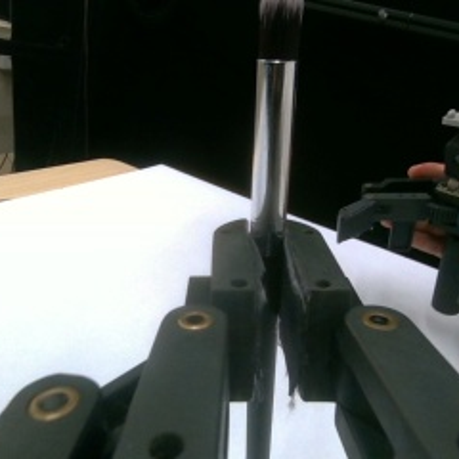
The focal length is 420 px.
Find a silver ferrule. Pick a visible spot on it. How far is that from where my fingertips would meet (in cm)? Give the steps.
Where the fingertips would meet: at (259, 257), depth ≈ 11.4 cm
Silver ferrule: at (276, 71), depth ≈ 8.3 cm
Ahead = object depth − fingertip depth = 8.3 − 11.4 = -3.1 cm
Right of the fingertips ≈ 0.1 cm
Down from the fingertips ≈ -3.9 cm
Straight-line distance = √(ahead² + right² + down²) = √((-3.1)² + 0.1² + (-3.9)²) = 5.0 cm
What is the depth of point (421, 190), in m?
0.342
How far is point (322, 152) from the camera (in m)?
1.095
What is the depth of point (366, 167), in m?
1.047
